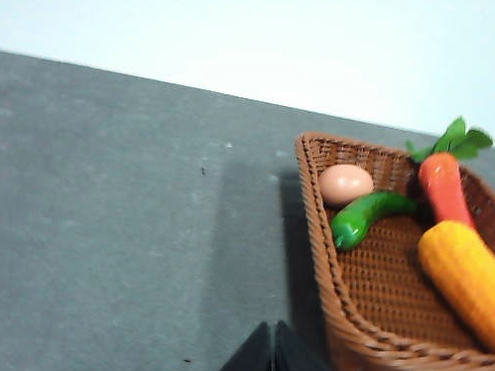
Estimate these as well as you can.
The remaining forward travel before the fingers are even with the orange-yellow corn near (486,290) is 17.2 cm.
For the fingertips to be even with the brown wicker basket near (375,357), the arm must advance 7.7 cm.
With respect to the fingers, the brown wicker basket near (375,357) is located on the right.
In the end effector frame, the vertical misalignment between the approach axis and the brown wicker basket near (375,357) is 6.5 cm down.
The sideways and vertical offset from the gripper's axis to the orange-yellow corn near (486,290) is 14.6 cm to the right and 8.0 cm down.
